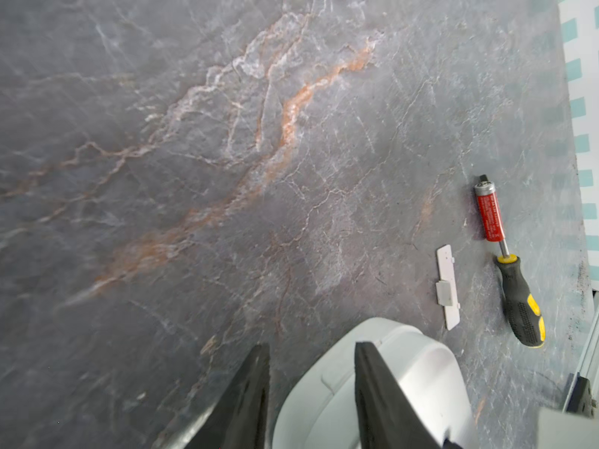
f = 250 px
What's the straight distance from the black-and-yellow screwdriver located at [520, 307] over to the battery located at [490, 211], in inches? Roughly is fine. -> 4 inches.
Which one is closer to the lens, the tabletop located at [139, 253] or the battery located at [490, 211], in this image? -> The tabletop.
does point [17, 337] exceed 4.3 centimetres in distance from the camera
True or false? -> True.
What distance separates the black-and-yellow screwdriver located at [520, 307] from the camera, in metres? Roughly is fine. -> 0.22 metres.
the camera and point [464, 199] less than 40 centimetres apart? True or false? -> True.
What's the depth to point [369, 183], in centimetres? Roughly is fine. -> 14 centimetres.
